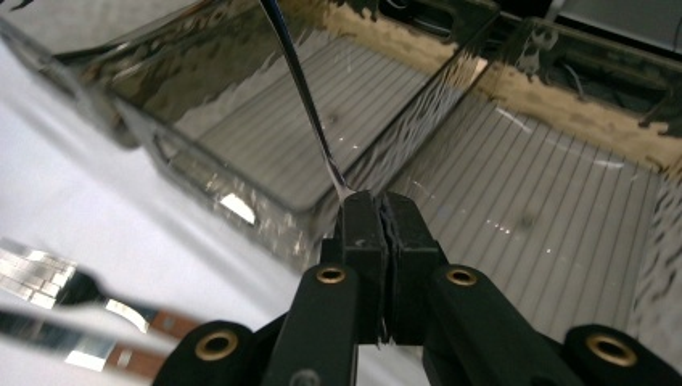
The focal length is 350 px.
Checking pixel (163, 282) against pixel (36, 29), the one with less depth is pixel (163, 282).
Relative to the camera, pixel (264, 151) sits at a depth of 27.8 cm.
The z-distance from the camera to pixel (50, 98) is 30.7 cm.
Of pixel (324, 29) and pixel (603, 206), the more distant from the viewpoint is pixel (324, 29).
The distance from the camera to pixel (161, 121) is 18.7 cm.
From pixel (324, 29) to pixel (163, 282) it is 30.0 cm.
